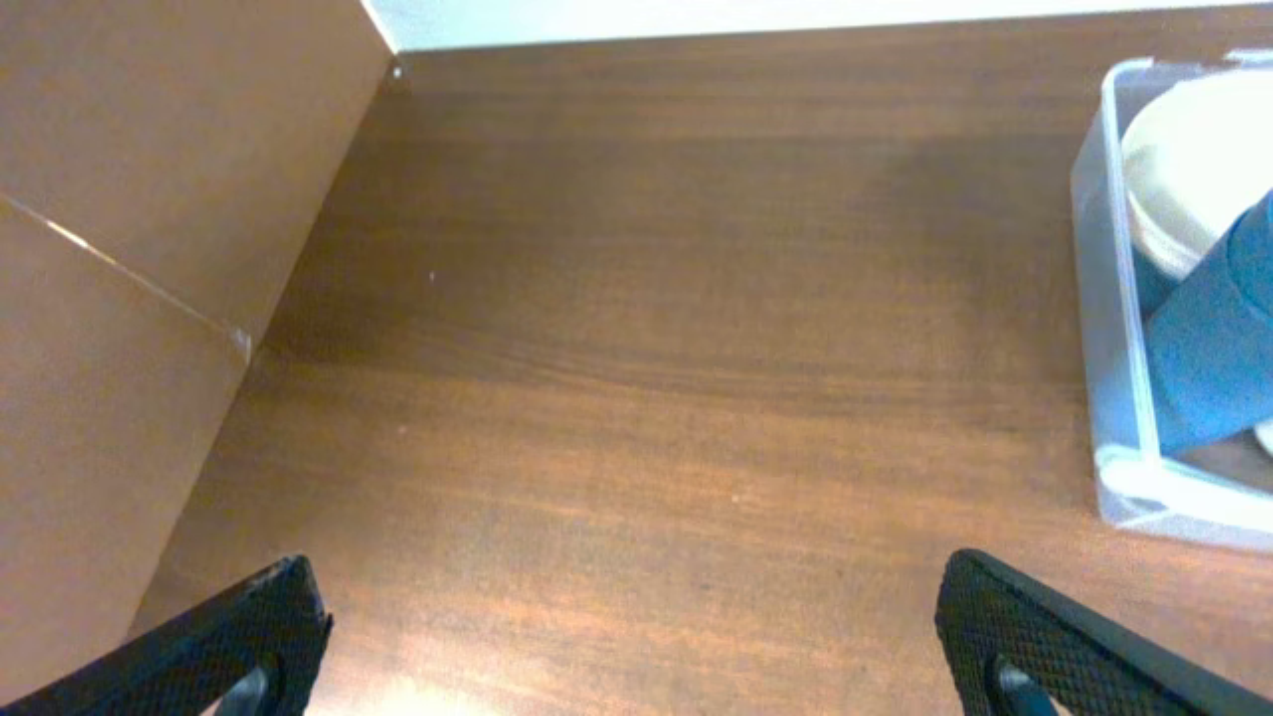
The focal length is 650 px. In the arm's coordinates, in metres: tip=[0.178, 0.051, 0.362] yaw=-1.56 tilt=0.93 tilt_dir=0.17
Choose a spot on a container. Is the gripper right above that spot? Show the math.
Container: at (1196, 498)
Where the gripper would land: (754, 658)
Error right in the image ≈ 0.230 m
Error up in the image ≈ 0.071 m
Image right, in the arm's axes = (cos(yaw), sin(yaw)) = (cos(-1.56), sin(-1.56)) = (0.011, -1.000)
Image up, in the arm's axes = (-sin(yaw), cos(yaw)) = (1.000, 0.011)
Move = error right × image right + error up × image up = 0.230 × (0.011, -1.000) + 0.071 × (1.000, 0.011) = (0.074, -0.229) m
New position = tip + move = (0.178, 0.051) + (0.074, -0.229) = (0.252, -0.178) m
Distance to move = √(0.074² + (-0.229)²) = 0.241 m
Lined up (within 0.02 m)? 0.241 ≥ 0.02, so no
